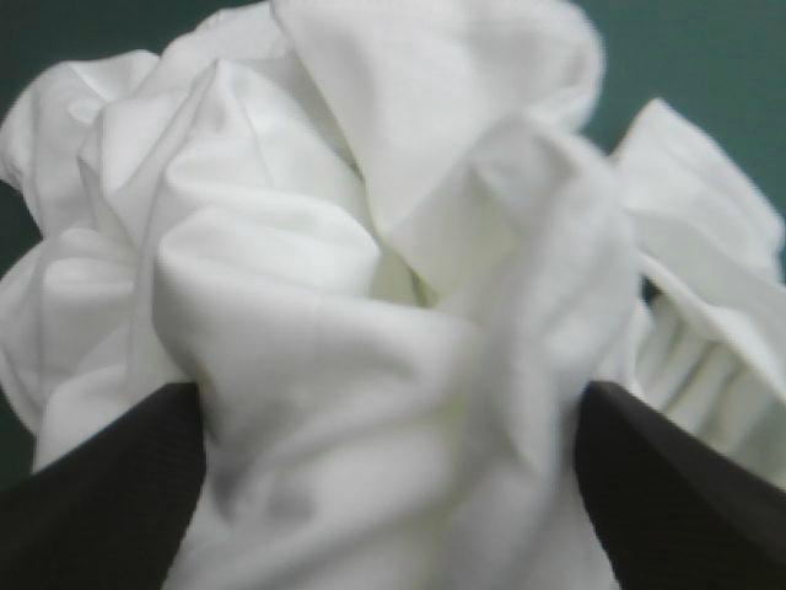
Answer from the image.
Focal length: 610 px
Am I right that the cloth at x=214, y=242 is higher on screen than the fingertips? Yes.
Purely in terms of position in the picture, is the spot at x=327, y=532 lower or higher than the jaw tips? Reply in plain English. The spot at x=327, y=532 is lower in the picture.
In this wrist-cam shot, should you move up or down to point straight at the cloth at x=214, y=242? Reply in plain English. I'd say up.
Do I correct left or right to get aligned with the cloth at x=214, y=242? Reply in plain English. Looks like left.
